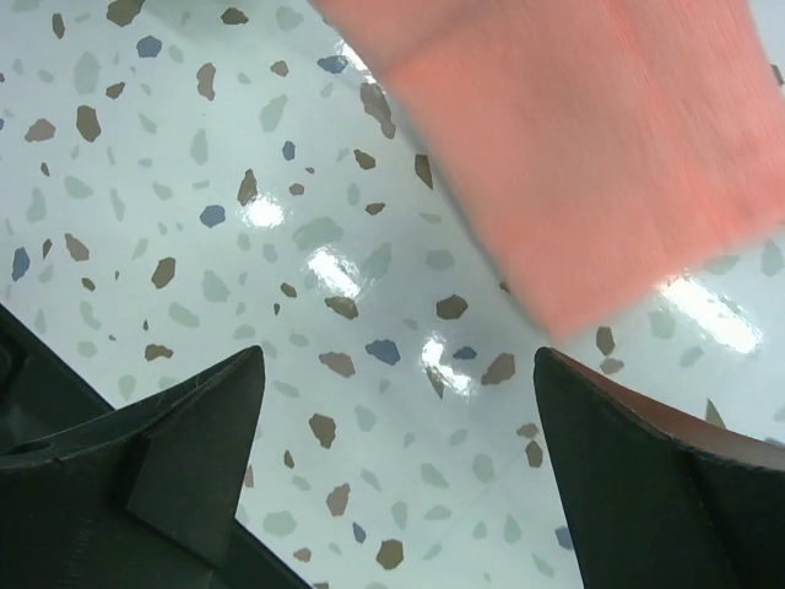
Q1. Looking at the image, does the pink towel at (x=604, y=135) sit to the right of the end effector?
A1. Yes

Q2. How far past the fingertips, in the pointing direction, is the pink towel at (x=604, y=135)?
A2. 11 centimetres

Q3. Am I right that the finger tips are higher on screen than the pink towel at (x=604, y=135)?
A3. No

